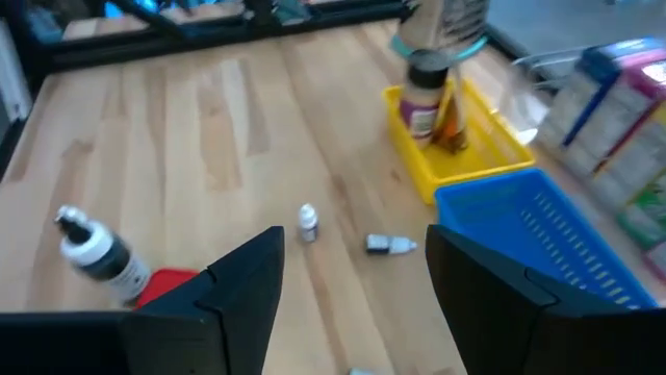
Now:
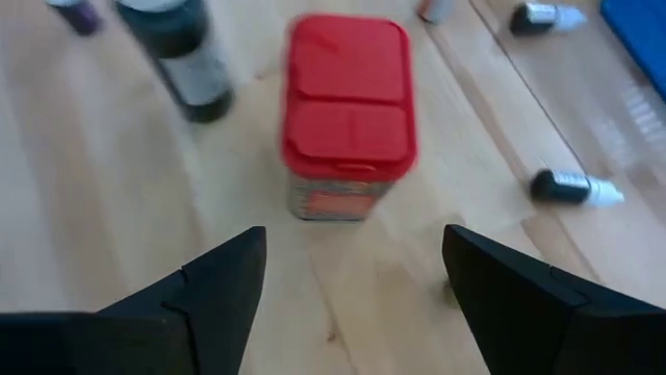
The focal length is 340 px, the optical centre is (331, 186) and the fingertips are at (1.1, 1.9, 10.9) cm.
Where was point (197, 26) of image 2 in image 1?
[121, 258]
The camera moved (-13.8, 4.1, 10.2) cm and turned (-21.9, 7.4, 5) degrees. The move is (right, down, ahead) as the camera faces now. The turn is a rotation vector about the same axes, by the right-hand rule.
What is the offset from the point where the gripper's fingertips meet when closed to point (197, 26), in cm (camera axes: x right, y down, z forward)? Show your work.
Match in image 1: (121, 258)
Lens distortion: small
Corrected for the turn = (121, 258) rotated by (21.9, -7.4, -5) degrees = (61, 149)
Parallax in x = 61 − 197 = -136 px
Pixels from centre = 61 − 331 = -270 px
Depth = (focal length × move right − pixels from centre × move ahead) ÷ parallax = (340 × (-13.8) − (-270) × 10.2) ÷ (-136) = (-4692 − (-2754)) ÷ (-136) = -1938 ÷ (-136) = 14.2 cm
Right of the camera = (x − centre x) × depth ÷ focal length = (197 − 331) × 14.2 ÷ 340 = -5.6 cm
Down from the camera = (y − centre y) × depth ÷ focal length = (26 − 186) × 14.2 ÷ 340 = -6.7 cm
Offset = (right, down, depth) − fingertips = (-5.6, -6.7, 14.2) − (1.1, 1.9, 10.9) = (-6.7, -8.6, 3.3) cm
Between the fingers? no
